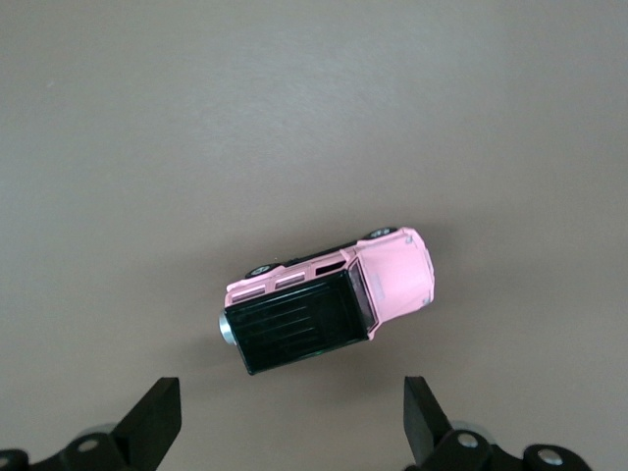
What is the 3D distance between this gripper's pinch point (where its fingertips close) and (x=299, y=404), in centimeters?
11.4

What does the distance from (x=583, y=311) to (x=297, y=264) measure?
0.194m

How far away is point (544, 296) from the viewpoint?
25.2 centimetres

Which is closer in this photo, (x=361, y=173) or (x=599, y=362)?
(x=361, y=173)

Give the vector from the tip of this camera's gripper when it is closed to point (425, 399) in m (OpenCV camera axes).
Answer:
(0.047, -0.008, -0.036)

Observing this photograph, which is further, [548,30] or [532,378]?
[532,378]

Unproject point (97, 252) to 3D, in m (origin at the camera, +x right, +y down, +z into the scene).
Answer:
(-0.142, 0.008, 0.244)

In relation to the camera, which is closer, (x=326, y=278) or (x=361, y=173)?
(x=326, y=278)

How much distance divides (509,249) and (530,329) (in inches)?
2.30

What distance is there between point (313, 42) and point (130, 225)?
0.159m

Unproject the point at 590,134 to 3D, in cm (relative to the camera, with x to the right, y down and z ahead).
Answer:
(16.9, -6.5, 23.3)

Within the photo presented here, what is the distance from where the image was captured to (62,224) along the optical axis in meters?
0.241

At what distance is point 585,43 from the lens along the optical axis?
0.223 metres

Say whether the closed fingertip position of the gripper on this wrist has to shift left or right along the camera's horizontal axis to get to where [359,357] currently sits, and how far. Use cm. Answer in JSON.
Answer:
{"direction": "right", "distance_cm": 3.9}

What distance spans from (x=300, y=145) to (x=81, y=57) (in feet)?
0.454

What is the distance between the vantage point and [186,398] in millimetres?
263

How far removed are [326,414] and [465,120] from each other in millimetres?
216

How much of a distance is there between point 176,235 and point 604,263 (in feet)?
0.918

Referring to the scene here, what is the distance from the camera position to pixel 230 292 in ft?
0.739

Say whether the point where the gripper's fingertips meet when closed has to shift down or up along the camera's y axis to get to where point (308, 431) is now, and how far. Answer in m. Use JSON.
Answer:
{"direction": "down", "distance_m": 0.073}

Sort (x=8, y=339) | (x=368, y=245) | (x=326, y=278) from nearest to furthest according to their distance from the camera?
(x=326, y=278) < (x=368, y=245) < (x=8, y=339)

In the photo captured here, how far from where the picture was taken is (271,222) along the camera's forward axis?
0.795 ft

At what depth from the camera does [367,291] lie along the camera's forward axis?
0.722ft

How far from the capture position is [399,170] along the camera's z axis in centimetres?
23.7

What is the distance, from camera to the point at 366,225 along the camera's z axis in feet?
0.798

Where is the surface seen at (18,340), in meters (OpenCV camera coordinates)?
(-0.201, 0.068, 0.254)

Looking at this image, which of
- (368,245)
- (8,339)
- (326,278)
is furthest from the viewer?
(8,339)
